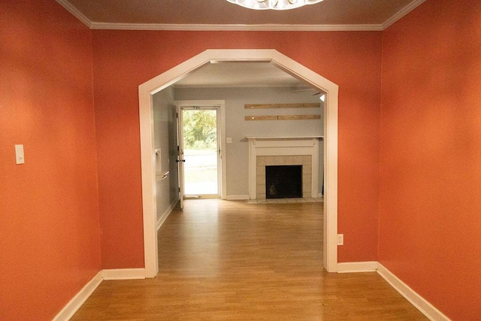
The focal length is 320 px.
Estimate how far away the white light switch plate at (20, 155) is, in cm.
192.1
